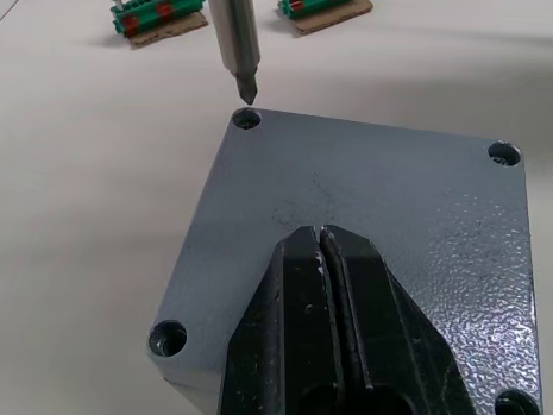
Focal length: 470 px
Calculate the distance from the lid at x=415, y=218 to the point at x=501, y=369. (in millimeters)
Around 36 mm, point to point.
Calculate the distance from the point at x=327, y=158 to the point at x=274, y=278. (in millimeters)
Around 44 mm, point to point.
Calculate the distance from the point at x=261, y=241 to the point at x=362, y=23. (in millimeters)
Around 182 mm, point to point.
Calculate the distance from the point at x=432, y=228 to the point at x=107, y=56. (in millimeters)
Around 205 mm, point to point.
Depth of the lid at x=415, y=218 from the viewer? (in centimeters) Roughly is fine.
Somewhere near 11 cm.
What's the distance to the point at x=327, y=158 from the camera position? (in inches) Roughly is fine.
Approximately 5 in.
